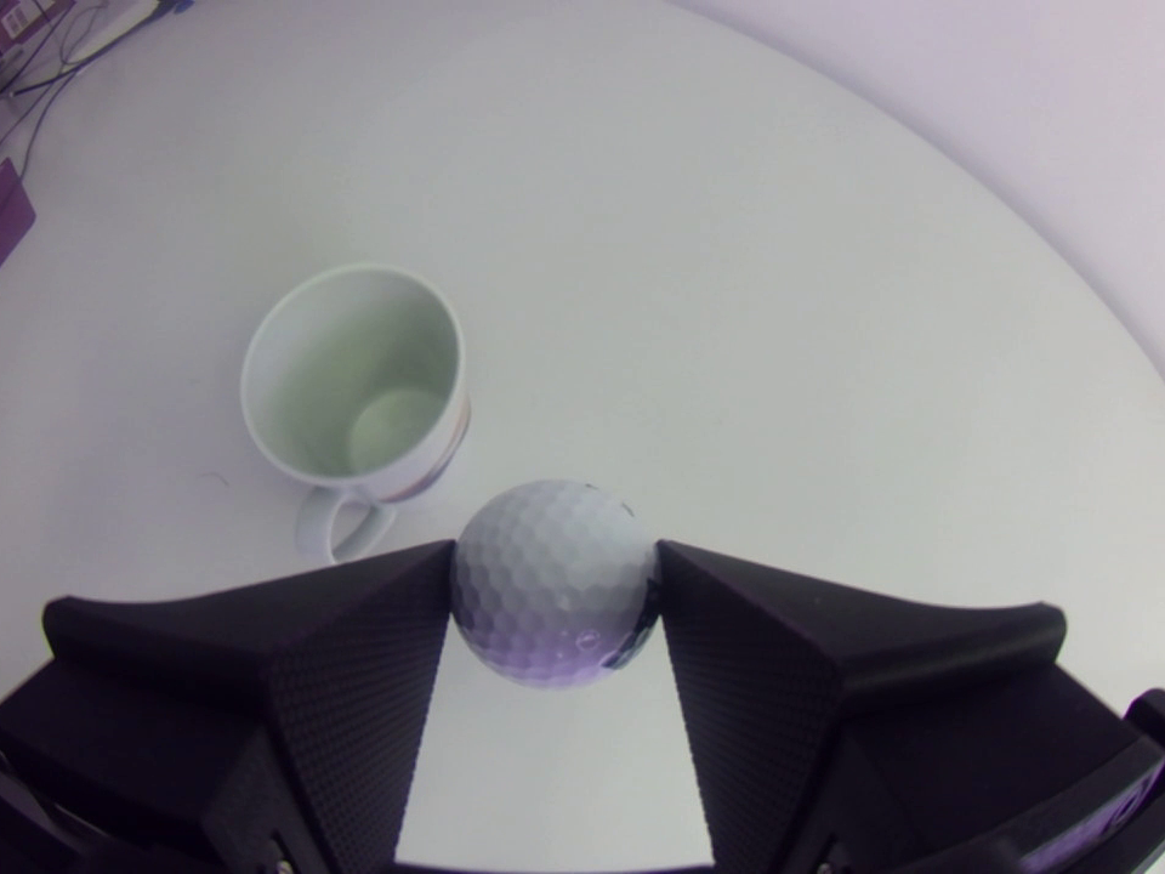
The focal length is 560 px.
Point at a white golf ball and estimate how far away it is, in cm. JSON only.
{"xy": [552, 579], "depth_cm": 11.8}
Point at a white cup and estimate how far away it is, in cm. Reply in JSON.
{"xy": [359, 386], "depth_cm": 24.8}
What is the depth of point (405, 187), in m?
0.330
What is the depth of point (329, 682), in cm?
6.7
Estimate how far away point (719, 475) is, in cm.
27.1
